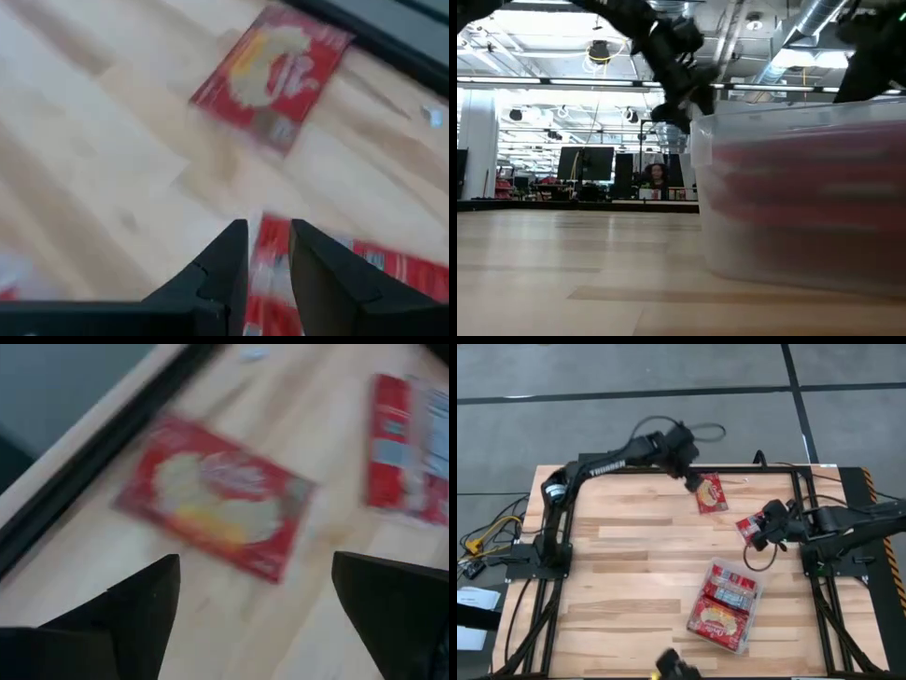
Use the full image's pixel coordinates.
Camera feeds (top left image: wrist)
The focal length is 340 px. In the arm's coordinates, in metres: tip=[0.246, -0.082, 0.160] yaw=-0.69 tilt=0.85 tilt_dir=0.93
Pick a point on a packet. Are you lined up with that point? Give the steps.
Packet: at (272, 253)
Spot straight below the gripper: (264, 305)
Gap right in the image: about 0.007 m
Gap up in the image: about 0.040 m
Image right, in the arm's axes = (cos(yaw), sin(yaw)) = (cos(-0.69), sin(-0.69)) = (0.771, -0.637)
Image up, in the arm's axes = (-sin(yaw), cos(yaw)) = (0.637, 0.771)
Move = gap right * image right + gap up * image up = 0.007 * (0.771, -0.637) + 0.040 * (0.637, 0.771) = (0.031, 0.026) m
Goal = tip + move = (0.246, -0.082) + (0.031, 0.026) = (0.277, -0.056) m
Length of the move = sqrt(0.031^2 + 0.026^2) = 0.040 m
Lined up (within 0.02 m)? 0.040 >= 0.02, so no
